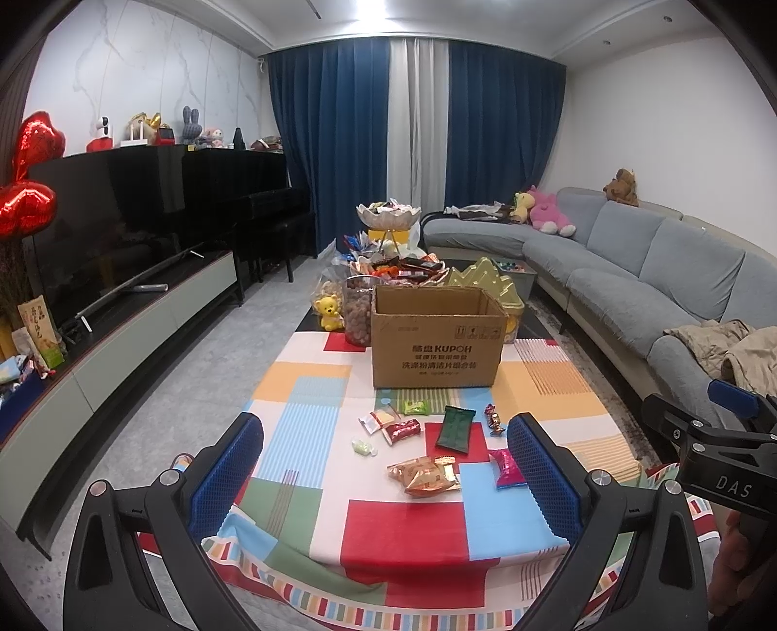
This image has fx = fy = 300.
Is the cardboard box at [432, 336] less wide than 10 centimetres? Answer yes or no. No
is the dark green packet at [454, 435] down or up from the cardboard box at [432, 336] in the photo? one word answer Down
